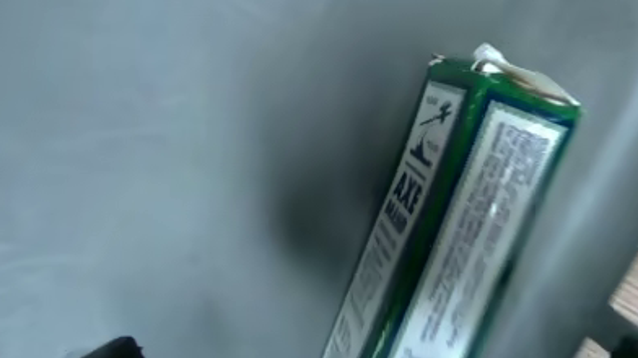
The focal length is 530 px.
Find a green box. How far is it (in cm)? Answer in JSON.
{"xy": [497, 116], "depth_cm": 10.1}
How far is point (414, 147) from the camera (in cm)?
12.2
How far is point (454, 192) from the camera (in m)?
0.10
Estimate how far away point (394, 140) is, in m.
0.14
